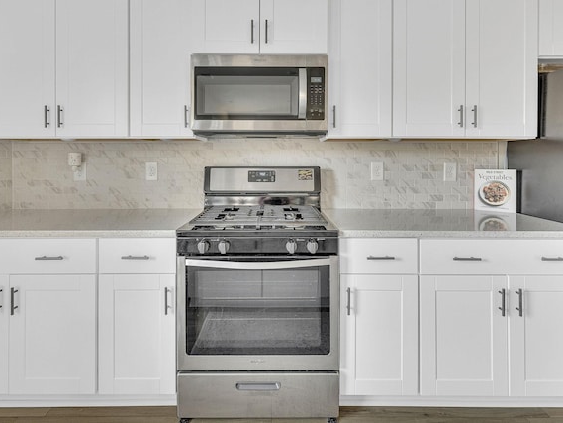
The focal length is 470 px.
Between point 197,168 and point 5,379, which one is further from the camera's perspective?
point 197,168

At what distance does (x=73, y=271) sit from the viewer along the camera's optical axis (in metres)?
2.10

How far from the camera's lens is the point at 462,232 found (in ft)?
6.88

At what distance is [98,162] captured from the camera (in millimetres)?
2776

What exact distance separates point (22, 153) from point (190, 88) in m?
1.15

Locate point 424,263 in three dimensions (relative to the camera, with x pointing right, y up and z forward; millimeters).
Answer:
(635, -228, 2107)

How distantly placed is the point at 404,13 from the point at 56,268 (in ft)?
6.79

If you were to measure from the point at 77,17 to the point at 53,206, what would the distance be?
1.07 metres

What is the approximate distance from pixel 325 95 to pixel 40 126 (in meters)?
1.46

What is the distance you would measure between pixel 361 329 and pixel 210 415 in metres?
0.76

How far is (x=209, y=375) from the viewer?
81.7 inches

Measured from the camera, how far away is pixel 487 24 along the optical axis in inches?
94.9

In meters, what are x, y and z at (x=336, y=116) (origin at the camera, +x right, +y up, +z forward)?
(0.29, 0.49, 2.44)

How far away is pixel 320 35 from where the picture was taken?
7.87 feet

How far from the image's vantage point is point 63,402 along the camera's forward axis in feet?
7.25

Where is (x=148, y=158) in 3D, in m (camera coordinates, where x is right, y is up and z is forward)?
(-0.78, 0.31, 2.79)

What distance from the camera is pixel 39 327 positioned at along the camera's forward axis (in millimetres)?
2104

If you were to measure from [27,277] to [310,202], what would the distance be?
1479 millimetres

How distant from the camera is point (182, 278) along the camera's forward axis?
2.07 meters

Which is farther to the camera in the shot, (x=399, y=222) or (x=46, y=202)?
(x=46, y=202)

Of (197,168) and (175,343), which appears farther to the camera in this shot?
(197,168)
